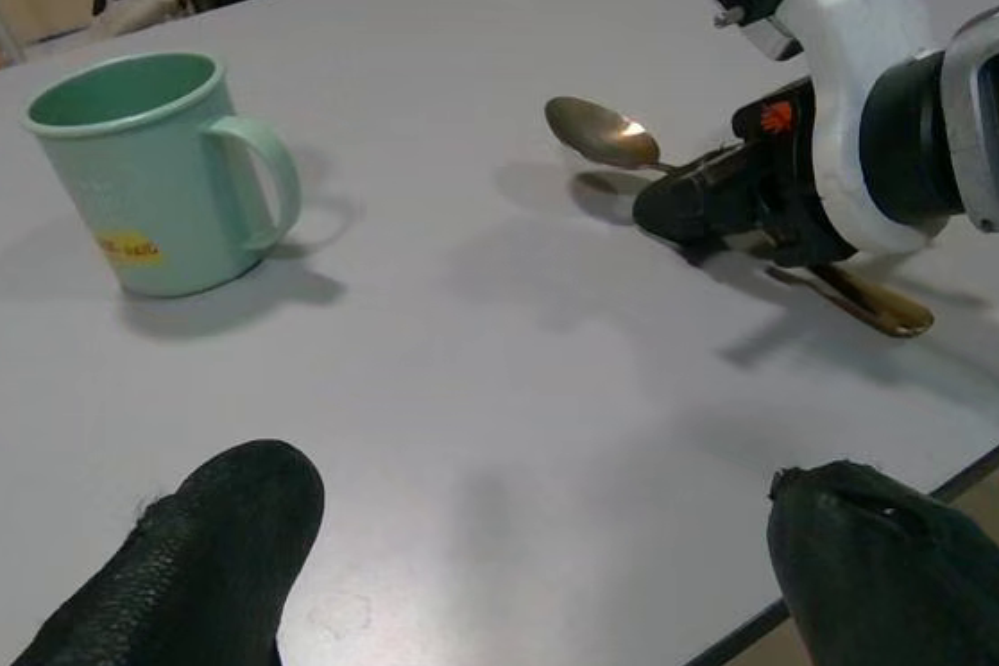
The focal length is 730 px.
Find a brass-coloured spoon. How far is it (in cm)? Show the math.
Pixel: (606, 133)
Edges: (545, 111), (660, 160)
Apparent size = √((660 − 545)² + (160 − 111)²) = 125 px
True size ≈ 5.9 cm
Distance = focal length × true size / apparent size = 730 × 5.9 / 125 = 34.5 cm
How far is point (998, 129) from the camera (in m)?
0.183
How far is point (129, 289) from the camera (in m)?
0.324
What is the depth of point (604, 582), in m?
0.202
